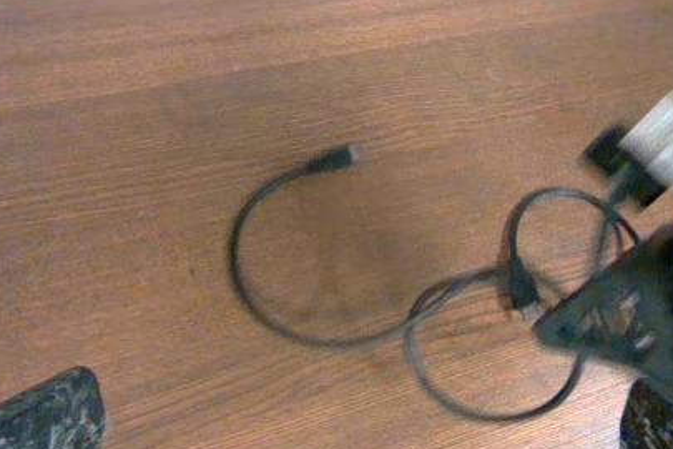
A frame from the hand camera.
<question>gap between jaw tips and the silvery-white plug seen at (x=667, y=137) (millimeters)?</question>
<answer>216</answer>
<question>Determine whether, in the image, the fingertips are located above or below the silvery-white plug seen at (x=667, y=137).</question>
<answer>below</answer>
